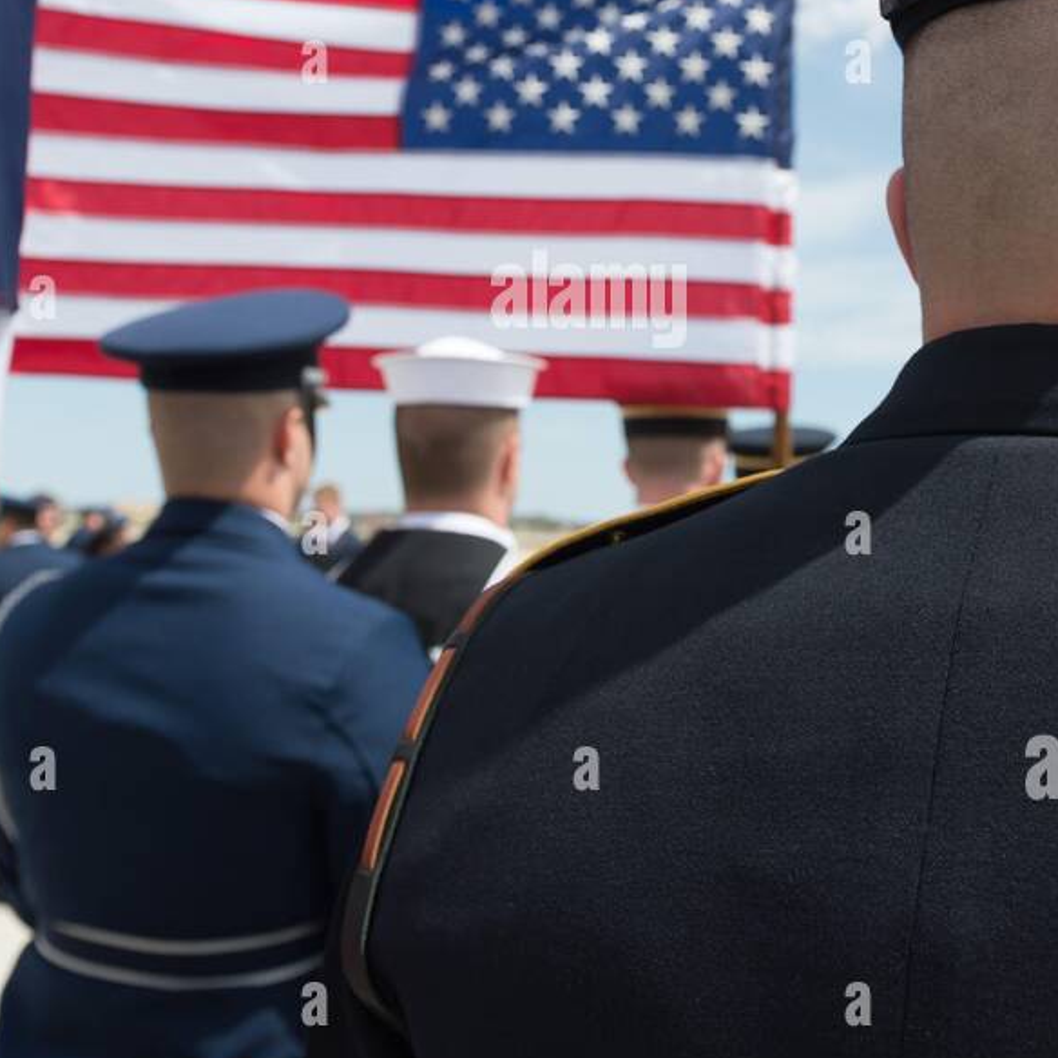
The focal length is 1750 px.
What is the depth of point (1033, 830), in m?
0.729
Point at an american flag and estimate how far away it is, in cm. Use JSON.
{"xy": [417, 133], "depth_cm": 322.0}
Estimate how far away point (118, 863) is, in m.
1.790
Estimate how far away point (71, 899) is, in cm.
182.5
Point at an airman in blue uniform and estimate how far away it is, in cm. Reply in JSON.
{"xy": [187, 736], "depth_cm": 176.6}
